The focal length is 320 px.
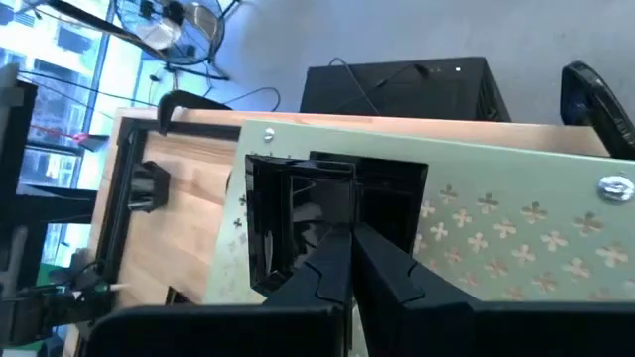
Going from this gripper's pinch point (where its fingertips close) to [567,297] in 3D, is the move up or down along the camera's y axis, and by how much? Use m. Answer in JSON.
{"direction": "down", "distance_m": 0.023}

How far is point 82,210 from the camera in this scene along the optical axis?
0.965 meters

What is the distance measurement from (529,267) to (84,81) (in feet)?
12.684

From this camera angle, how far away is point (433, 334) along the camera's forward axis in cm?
4.5

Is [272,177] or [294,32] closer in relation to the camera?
[272,177]

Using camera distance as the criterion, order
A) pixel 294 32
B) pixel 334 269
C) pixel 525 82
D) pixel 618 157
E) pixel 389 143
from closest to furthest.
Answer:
pixel 334 269 < pixel 389 143 < pixel 618 157 < pixel 525 82 < pixel 294 32

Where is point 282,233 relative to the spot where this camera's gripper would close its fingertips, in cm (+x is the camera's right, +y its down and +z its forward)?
(-2.8, 0.4, 2.1)

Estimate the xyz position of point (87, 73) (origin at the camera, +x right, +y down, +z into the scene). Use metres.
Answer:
(-2.249, -1.000, 3.023)

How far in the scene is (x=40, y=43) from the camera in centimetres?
275.1

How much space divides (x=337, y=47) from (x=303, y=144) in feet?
4.758

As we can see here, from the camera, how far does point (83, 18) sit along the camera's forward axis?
2.022 meters

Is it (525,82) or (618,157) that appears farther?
(525,82)

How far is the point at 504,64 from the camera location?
1065mm

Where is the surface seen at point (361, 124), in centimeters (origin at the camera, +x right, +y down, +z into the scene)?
(3.8, -5.6, 33.1)

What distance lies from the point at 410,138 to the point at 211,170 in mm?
404

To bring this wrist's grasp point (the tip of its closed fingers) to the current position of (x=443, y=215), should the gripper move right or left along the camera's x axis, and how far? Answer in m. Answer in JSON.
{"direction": "right", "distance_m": 0.041}

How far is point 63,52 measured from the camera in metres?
2.873

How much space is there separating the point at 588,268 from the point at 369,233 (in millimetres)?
78

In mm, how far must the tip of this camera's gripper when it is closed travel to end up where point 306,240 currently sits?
25

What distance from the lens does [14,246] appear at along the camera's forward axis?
854 millimetres

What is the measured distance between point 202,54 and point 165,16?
0.294 metres

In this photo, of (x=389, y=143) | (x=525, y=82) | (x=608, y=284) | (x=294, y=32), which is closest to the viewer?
(x=608, y=284)

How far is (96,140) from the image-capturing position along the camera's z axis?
2.985 metres

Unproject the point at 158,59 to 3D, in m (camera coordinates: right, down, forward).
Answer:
(-1.257, -0.909, 2.414)

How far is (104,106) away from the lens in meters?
2.979

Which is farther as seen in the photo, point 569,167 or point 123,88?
point 123,88

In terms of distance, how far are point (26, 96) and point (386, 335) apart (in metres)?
1.135
